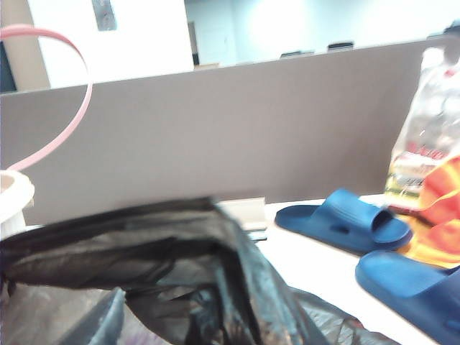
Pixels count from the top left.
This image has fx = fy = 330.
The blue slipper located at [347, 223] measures 0.102 metres across.
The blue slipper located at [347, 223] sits 0.573 metres from the camera.
